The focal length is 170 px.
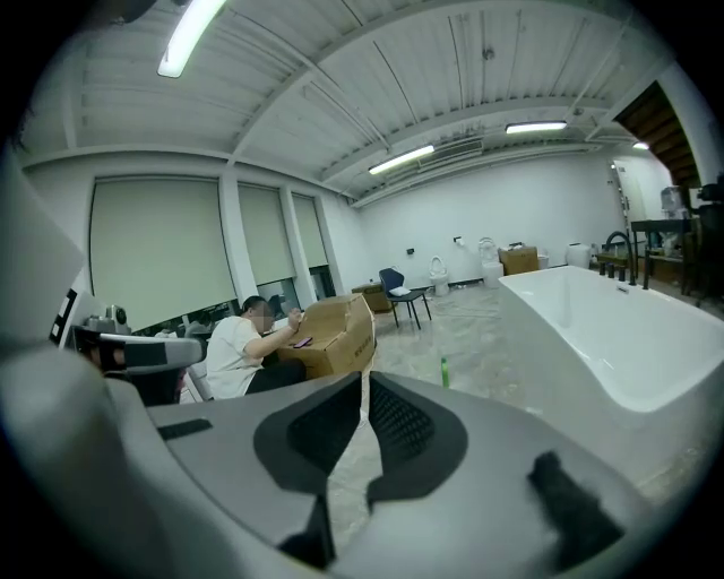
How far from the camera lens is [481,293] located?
2832mm

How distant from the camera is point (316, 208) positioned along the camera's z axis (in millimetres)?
3374

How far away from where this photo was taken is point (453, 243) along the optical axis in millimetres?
3709

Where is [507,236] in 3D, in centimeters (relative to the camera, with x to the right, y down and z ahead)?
(314.7, -113.7, 306.0)

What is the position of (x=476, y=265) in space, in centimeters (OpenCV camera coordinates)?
(259.4, -53.6, 354.5)

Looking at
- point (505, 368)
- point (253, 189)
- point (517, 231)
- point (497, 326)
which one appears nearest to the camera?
point (505, 368)

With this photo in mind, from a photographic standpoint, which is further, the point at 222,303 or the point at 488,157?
the point at 488,157

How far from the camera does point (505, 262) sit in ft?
8.942

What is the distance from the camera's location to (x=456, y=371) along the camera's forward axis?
3.849ft

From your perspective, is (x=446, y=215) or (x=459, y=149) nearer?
(x=459, y=149)

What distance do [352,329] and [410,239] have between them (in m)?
3.410

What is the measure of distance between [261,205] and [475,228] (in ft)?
14.028

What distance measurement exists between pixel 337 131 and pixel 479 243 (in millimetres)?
3387

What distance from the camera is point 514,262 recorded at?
2512 mm

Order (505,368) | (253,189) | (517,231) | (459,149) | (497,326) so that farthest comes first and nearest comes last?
(517,231) > (459,149) > (253,189) > (497,326) > (505,368)

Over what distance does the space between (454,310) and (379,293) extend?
136.6 centimetres

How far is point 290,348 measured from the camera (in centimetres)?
126.0

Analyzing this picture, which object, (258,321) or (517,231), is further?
(517,231)

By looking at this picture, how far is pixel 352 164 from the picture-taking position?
2665 millimetres

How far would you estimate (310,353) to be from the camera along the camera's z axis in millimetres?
1172

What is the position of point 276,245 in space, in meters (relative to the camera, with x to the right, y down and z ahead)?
(-1.396, -0.670, 2.492)

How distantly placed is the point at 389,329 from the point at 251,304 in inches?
71.09

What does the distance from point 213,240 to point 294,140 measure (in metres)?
1.818
